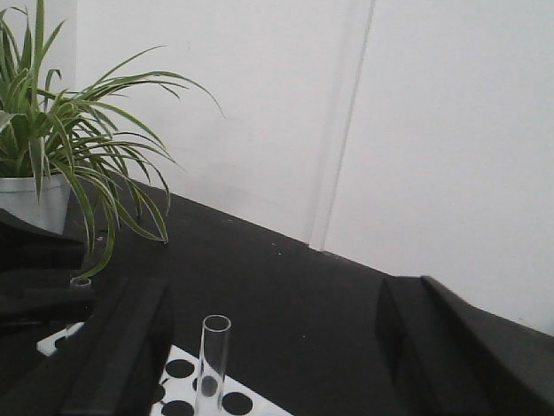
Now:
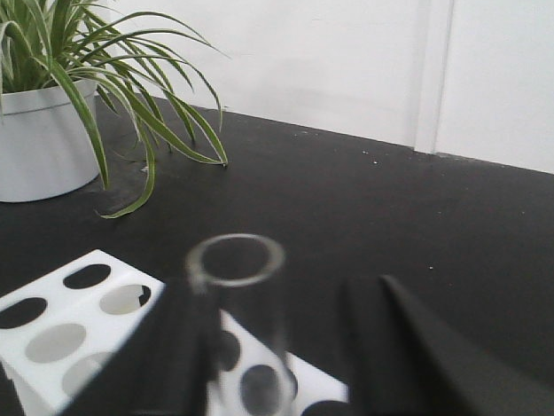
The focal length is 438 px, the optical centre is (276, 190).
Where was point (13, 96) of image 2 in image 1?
[18, 180]
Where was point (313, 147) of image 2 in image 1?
[235, 235]
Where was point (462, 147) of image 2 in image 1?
[341, 250]
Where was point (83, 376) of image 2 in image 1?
hidden
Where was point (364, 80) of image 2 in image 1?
[279, 190]
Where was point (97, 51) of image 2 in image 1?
[86, 150]
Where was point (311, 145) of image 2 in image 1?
[234, 232]
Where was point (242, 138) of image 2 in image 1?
[180, 220]
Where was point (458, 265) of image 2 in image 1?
[320, 336]
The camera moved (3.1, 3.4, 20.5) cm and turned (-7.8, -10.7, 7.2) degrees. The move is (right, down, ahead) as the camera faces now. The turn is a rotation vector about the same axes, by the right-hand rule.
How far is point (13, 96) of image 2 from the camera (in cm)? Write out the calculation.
In image 1: (18, 180)
Lens distortion: small
With the camera's turn undone = (18, 180) rotated by (7.8, 10.7, -7.2) degrees = (114, 148)
Disparity in x = 114 - 13 = 101 px
Pixels from centre = 114 - 276 = -162 px
Depth = (focal length * move right - pixels from centre * move ahead) / disparity = (438 * 3.1 - (-162) * 20.5) / 101 = (1357.8 - (-3321)) / 101 = 4678.8 / 101 = 46.3 cm
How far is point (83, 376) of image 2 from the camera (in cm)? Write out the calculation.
In image 1: hidden, so can't triangulate
Estimated depth: about 17.5 cm
